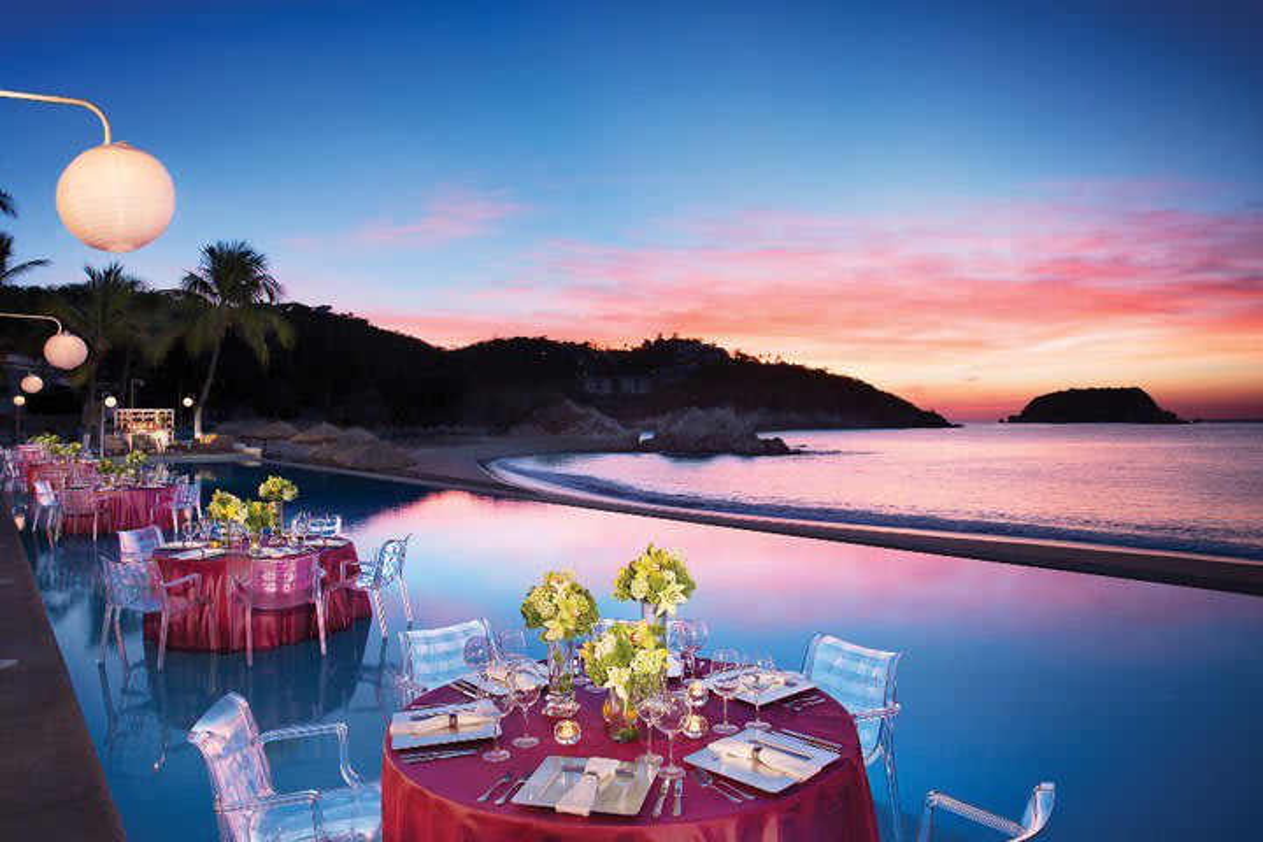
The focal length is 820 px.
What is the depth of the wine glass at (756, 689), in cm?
276.2
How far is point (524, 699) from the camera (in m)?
2.354
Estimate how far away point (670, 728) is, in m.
2.143
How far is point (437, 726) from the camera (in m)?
2.344
